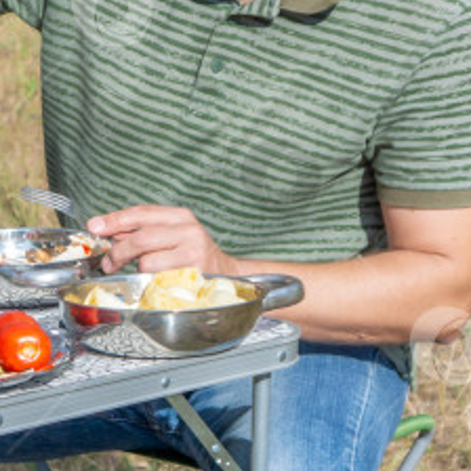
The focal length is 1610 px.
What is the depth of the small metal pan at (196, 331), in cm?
200.2
